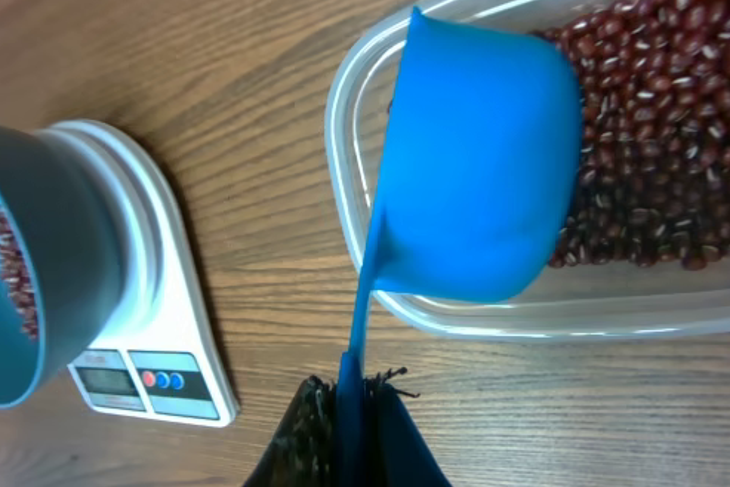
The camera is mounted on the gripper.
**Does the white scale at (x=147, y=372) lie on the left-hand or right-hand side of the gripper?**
left

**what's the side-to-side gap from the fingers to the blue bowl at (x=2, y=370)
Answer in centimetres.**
23.0 centimetres left

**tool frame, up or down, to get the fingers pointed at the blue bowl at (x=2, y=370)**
down

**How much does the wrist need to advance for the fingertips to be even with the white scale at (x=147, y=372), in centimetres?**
19.6 centimetres

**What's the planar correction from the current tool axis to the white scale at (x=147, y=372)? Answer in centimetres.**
15.5 centimetres left / 16.3 centimetres down

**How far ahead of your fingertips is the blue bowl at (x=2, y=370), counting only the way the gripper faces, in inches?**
6.5 inches

